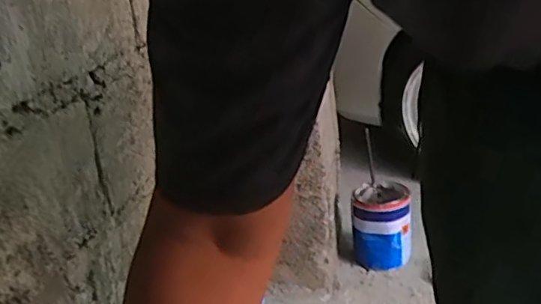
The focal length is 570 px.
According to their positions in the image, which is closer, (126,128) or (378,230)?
(126,128)

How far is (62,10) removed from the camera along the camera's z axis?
0.745 m

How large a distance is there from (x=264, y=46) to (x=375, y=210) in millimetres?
1326

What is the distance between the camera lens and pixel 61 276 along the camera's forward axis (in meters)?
0.764

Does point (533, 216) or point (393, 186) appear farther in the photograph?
point (393, 186)

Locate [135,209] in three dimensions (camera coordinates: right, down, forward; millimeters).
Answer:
(-229, 97, 968)

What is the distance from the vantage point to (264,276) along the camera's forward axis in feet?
1.320

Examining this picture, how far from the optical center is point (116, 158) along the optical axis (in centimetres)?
90.4

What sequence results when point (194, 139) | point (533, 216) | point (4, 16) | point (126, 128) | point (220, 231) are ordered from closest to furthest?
point (194, 139)
point (220, 231)
point (533, 216)
point (4, 16)
point (126, 128)

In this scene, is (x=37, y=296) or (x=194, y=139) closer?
(x=194, y=139)

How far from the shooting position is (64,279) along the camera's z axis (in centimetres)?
77.6

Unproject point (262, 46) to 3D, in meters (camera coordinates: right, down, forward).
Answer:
(-0.004, -0.052, 0.279)

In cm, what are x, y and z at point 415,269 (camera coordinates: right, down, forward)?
(39.6, 32.3, 156.2)

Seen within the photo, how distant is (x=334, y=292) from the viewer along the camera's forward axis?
1524mm

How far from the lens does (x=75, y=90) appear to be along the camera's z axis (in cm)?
78.3

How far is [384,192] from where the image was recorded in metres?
1.643

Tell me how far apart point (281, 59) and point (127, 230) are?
71.7 centimetres

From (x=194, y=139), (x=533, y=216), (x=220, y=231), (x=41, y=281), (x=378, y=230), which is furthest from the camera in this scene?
(x=378, y=230)

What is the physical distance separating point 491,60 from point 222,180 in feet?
0.596

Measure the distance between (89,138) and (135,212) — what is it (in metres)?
0.193

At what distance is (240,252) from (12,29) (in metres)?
0.435

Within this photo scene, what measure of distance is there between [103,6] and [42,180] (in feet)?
0.945

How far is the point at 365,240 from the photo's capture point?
1653mm
